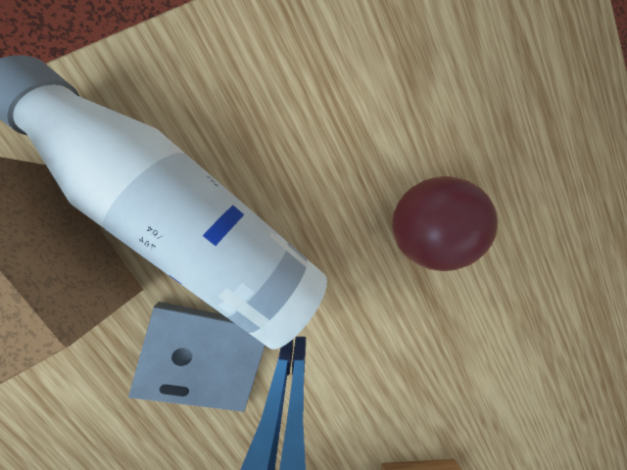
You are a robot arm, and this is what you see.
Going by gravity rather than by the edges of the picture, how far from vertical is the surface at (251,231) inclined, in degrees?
42 degrees
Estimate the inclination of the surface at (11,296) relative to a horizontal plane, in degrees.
0 degrees
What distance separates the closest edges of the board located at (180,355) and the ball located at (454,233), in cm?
9.6 cm
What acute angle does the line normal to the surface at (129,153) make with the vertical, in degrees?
28 degrees
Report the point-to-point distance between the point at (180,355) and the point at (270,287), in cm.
9.1 cm
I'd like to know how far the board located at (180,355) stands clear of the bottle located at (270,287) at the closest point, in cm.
0.6 cm
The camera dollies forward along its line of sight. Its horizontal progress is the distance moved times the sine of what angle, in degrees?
14 degrees
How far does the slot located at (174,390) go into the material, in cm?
0.6 cm
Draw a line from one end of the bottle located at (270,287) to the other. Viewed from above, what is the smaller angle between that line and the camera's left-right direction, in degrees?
43 degrees
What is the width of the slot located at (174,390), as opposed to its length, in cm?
0.7 cm
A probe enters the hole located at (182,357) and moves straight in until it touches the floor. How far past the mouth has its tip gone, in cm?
0.5 cm
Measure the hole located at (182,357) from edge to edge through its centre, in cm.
1.2 cm
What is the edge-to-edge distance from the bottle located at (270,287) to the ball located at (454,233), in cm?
4.9 cm
